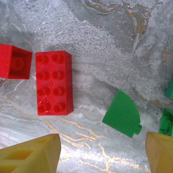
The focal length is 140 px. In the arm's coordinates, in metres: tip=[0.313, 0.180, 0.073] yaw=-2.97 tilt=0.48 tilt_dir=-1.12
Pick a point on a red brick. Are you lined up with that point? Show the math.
Red brick: pixel (53, 83)
Where the gripper would land: (107, 128)
Offset right in the picture ≈ -0.053 m
Offset up in the picture ≈ 0.041 m
Picture right, in the arm's axes = (cos(yaw), sin(yaw)) = (cos(-2.97), sin(-2.97)) = (-0.985, -0.171)
Picture up, in the arm's axes = (-sin(yaw), cos(yaw)) = (0.171, -0.985)
Move = offset right · picture right + offset up · picture up = -0.053 · (-0.985, -0.171) + 0.041 · (0.171, -0.985) = (0.059, -0.031) m
Goal = tip + move = (0.313, 0.180) + (0.059, -0.031) = (0.372, 0.149) m
Distance to move = √(0.059² + (-0.031)²) = 0.067 m
Lined up (within 0.02 m)? 0.067 ≥ 0.02, so no
